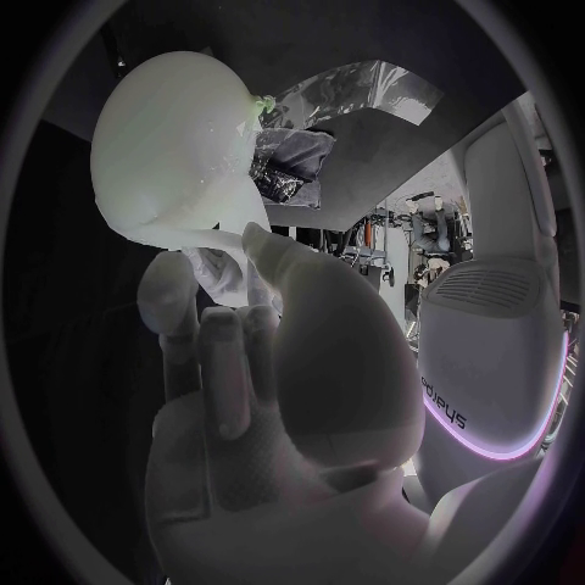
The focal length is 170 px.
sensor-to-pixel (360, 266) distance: 143.1 cm.
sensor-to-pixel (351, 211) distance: 48.4 cm.
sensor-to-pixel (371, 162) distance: 25.1 cm.
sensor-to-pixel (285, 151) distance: 24.8 cm.
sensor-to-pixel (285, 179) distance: 30.6 cm.
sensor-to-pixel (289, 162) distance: 27.3 cm.
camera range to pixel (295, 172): 30.3 cm.
